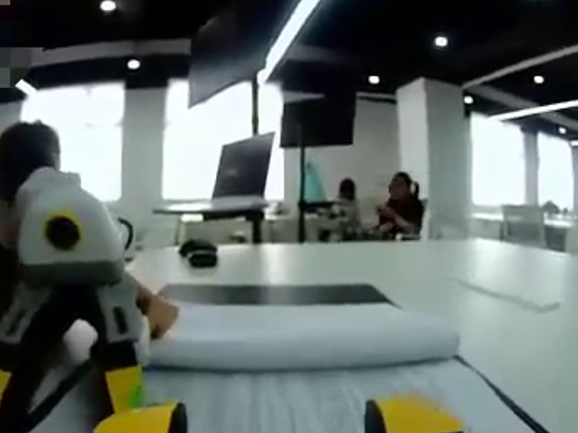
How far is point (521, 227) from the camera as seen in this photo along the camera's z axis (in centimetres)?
262.5

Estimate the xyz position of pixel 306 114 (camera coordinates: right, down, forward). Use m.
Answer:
(0.123, -0.694, 2.365)

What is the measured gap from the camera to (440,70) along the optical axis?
4369 millimetres

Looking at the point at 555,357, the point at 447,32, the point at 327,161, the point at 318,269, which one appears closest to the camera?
the point at 555,357

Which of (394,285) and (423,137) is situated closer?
(394,285)

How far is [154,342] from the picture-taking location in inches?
10.61

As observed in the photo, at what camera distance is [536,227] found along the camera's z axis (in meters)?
2.506

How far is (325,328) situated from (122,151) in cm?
507.5

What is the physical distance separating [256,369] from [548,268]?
74.2 cm

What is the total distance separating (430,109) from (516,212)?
7.230 ft

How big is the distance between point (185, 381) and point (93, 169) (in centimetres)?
512.9

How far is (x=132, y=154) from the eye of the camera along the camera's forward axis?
4.682 m

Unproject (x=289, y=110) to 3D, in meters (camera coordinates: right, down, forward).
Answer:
(0.009, -0.746, 2.458)

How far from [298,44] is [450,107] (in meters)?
2.254

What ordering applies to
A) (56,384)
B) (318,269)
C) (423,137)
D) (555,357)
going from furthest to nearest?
(423,137)
(318,269)
(555,357)
(56,384)

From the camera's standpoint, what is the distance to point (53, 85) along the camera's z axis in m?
4.308

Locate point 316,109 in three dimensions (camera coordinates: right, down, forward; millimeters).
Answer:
(190, -723, 2335)

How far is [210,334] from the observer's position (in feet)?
0.946

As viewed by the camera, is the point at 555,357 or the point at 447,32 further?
the point at 447,32

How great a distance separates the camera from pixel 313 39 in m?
4.023

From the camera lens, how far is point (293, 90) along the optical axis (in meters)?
4.992

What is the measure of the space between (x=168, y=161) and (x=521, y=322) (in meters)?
4.919

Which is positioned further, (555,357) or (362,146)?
(362,146)
